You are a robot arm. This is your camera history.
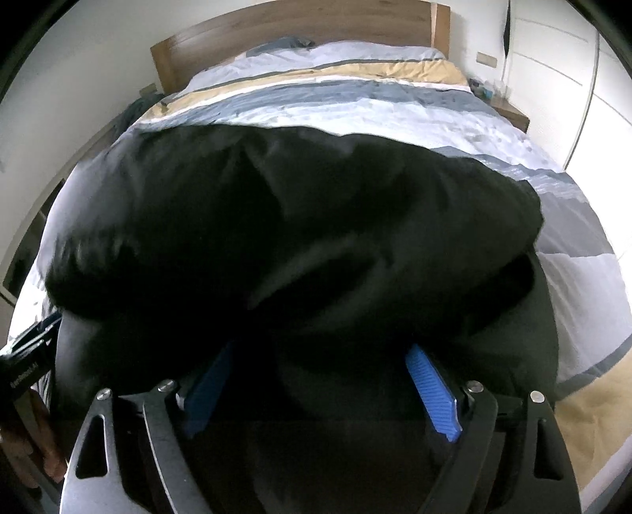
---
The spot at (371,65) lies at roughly 82 centimetres from the camera.
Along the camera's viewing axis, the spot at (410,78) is 81 centimetres out.
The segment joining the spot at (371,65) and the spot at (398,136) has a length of 77 centimetres.
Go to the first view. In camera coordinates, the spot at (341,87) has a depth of 69 centimetres.
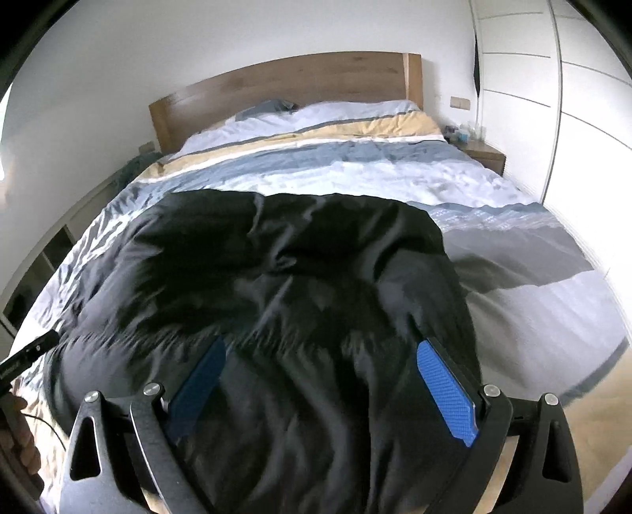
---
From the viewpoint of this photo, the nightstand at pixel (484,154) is 115 centimetres away.
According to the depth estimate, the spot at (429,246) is 23 centimetres from the camera.
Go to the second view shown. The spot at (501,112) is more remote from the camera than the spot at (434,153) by 23 centimetres.
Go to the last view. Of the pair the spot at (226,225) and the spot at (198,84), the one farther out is the spot at (198,84).
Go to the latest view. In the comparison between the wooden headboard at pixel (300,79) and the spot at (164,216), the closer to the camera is the spot at (164,216).
